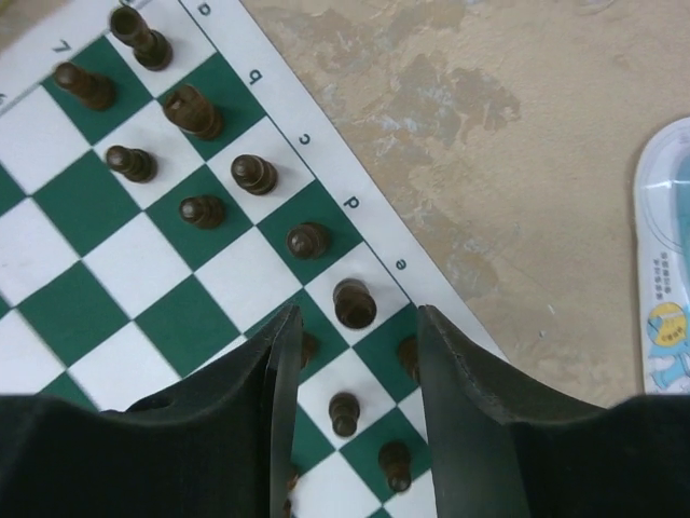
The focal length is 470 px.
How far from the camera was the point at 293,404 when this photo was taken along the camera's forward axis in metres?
0.12

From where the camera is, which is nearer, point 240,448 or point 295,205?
point 240,448

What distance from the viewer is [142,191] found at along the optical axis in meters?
0.22

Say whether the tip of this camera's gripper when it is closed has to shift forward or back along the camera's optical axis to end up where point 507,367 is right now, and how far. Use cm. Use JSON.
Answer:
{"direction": "back", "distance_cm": 5.6}

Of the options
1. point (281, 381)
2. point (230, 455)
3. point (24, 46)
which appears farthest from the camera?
point (24, 46)

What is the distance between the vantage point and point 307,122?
22.1 centimetres

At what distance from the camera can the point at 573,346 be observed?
0.23m

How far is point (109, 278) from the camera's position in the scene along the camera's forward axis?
0.22 m

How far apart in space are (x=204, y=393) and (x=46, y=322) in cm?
18.6

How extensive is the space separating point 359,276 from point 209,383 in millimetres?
144

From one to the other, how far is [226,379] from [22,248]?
0.620 ft

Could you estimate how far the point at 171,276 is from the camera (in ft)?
0.73

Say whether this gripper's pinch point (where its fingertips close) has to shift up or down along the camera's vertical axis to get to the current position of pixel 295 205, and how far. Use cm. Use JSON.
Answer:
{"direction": "up", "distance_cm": 4.3}

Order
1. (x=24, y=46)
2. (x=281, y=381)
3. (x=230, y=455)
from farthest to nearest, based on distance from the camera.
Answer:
(x=24, y=46)
(x=281, y=381)
(x=230, y=455)

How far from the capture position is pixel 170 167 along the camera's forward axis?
222 mm

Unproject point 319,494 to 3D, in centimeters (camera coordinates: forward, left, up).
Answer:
(23.0, 1.2, -11.7)

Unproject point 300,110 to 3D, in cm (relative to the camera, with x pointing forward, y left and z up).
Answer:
(22.1, 2.1, 6.9)

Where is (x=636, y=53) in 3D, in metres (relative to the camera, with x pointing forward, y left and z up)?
(0.223, -0.143, 0.101)

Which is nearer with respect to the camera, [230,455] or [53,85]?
[230,455]

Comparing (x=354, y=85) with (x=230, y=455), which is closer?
(x=230, y=455)

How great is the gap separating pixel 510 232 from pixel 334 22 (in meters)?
0.13

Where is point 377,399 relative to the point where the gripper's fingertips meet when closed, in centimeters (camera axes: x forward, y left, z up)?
(7.9, -1.2, -5.1)

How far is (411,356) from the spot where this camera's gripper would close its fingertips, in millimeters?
80

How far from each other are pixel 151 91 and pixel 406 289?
0.15 meters

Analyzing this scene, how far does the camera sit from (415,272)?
0.23m

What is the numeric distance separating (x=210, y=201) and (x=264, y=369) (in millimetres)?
134

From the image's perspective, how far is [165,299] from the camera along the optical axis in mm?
224
